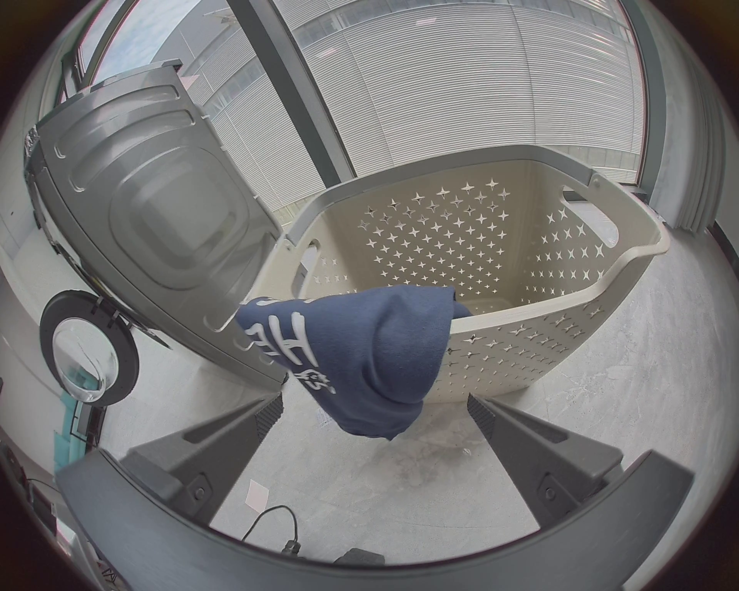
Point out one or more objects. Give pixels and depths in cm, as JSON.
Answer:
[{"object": "cream laundry basket", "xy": [478, 231], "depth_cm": 32.1}, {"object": "navy blue garment", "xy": [361, 347], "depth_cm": 11.1}]

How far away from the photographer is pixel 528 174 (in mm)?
217

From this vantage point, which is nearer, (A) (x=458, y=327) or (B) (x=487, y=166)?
(A) (x=458, y=327)

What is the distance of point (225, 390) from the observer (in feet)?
1.86

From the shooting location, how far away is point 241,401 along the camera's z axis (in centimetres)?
51.8

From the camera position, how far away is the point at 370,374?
11.4 centimetres

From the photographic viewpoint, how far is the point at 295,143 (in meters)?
0.66

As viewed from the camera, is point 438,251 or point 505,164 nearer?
point 505,164

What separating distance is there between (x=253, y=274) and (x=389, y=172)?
377 millimetres

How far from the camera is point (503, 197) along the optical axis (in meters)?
0.27

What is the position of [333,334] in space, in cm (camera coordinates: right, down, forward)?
(-2.2, 2.3, 11.4)

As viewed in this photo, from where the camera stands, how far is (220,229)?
0.36 m

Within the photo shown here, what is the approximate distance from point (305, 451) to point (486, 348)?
0.46 meters

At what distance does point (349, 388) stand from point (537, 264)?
364 millimetres

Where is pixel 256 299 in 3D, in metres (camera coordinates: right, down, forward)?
(-0.090, 0.004, 0.144)

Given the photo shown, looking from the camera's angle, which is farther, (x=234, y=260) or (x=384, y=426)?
(x=234, y=260)

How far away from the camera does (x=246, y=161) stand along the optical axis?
2.394ft

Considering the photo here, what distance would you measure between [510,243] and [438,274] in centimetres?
15.7
